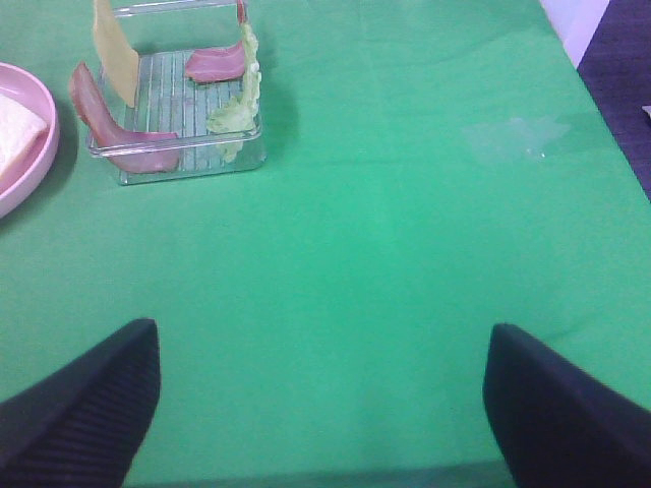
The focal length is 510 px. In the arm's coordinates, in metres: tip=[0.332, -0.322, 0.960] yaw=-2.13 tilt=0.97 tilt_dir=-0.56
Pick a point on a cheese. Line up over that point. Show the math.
Cheese: pixel (21, 126)
Spot straight below the gripper: below the picture
Offset right in the picture ≈ -0.245 m
Offset up in the picture ≈ 0.270 m
Picture right, in the arm's axes = (cos(yaw), sin(yaw)) = (cos(-2.13), sin(-2.13)) = (-0.531, -0.848)
Picture up, in the arm's axes = (-sin(yaw), cos(yaw)) = (0.848, -0.531)
Move = offset right · picture right + offset up · picture up = -0.245 · (-0.531, -0.848) + 0.270 · (0.848, -0.531) = (0.359, 0.064) m
New position = tip + move = (0.332, -0.322) + (0.359, 0.064) = (0.691, -0.258) m
Distance to move = √(0.359² + 0.064²) = 0.365 m
Lined up before the move (within 0.02 m)? 0.365 ≥ 0.02, so no
